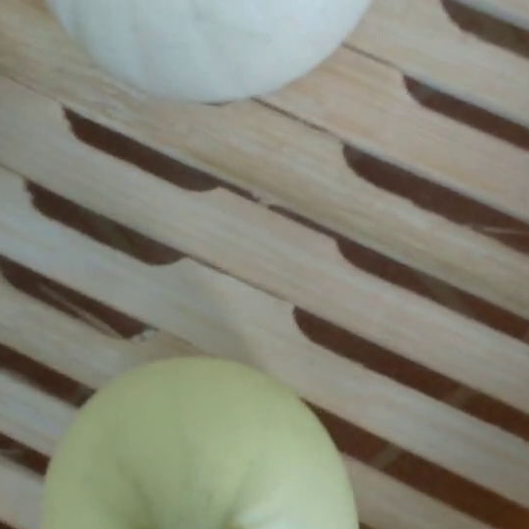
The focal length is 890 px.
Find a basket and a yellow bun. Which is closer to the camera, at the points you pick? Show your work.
Basket: at (445, 233), depth: about 14.6 cm
Yellow bun: at (195, 461), depth: about 11.9 cm
Depths: 11.9 < 14.6
Answer: yellow bun
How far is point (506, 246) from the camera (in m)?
0.145
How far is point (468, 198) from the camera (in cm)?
14.6
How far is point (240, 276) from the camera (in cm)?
15.1
